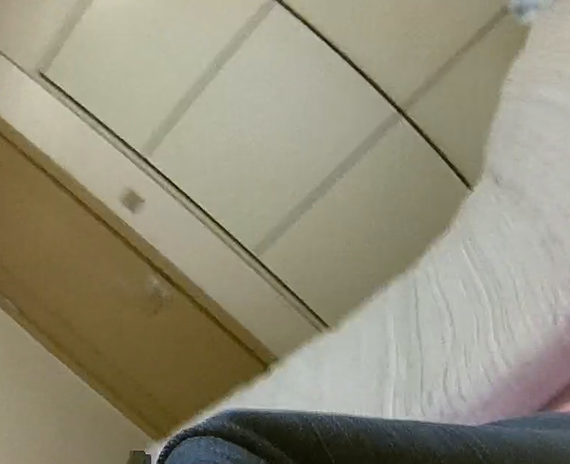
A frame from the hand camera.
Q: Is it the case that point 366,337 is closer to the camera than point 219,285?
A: Yes
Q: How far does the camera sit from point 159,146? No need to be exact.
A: 7 feet
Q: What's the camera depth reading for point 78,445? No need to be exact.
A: 8 feet
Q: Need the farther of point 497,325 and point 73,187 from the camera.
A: Point 73,187
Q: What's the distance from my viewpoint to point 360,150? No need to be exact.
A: 7 feet
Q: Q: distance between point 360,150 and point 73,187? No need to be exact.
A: 4 feet
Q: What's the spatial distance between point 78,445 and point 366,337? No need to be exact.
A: 7 feet
